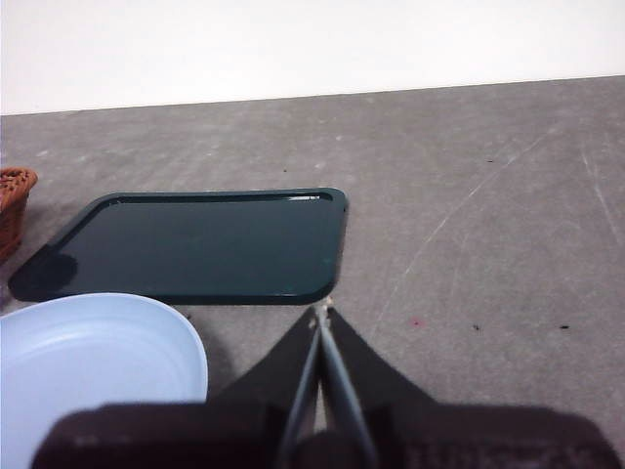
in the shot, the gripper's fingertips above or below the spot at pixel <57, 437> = above
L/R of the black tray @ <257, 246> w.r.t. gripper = left
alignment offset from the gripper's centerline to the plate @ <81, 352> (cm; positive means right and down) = [-16, 11]
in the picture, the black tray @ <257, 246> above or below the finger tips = above
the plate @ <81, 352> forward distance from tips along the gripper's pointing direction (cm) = 14
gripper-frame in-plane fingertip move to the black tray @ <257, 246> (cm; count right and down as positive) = [-5, 7]
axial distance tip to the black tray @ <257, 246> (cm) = 24
